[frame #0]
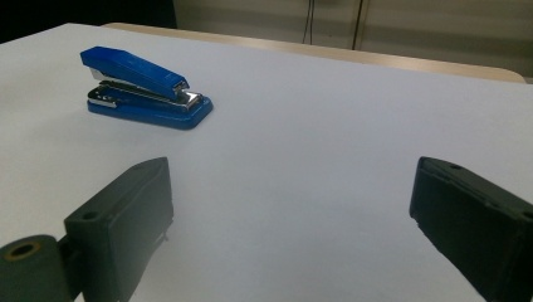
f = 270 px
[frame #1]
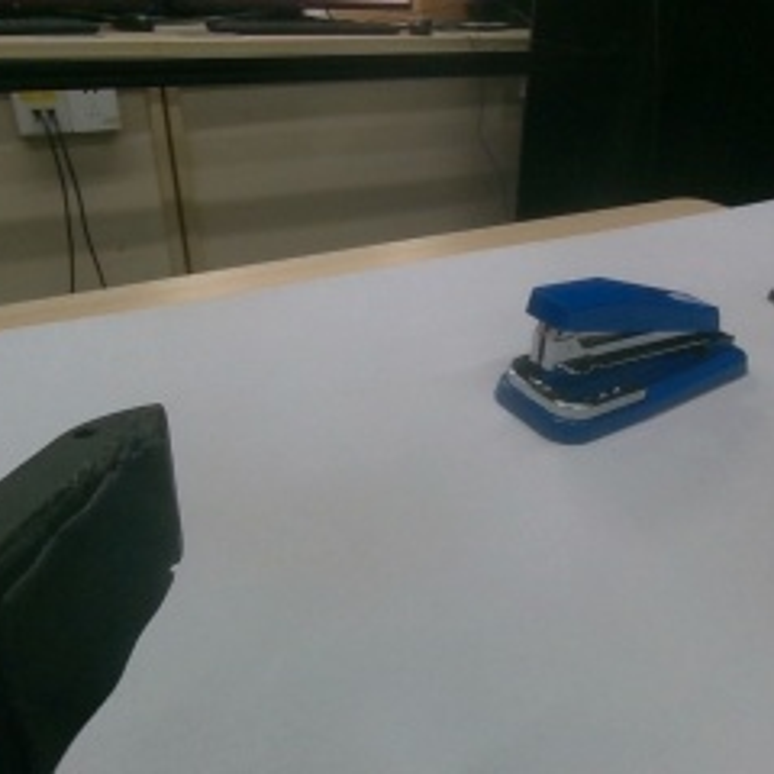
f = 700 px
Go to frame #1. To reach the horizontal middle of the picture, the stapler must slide left.
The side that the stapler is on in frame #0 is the left.
